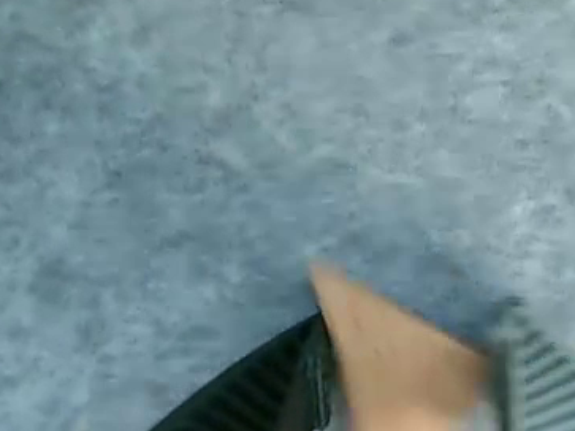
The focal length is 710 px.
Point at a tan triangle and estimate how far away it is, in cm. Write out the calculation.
Location: (401, 389)
Opposite edges: (346, 397), (489, 362)
Size in the image = √((489 − 346)² + (397 − 362)²) = 147 px
True size ≈ 2.5 cm
Distance from the camera = focal length × true size / size in the image = 710 × 2.5 / 147 = 12.1 cm
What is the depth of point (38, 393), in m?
0.121
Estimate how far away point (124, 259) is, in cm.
11.8
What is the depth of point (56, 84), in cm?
11.4
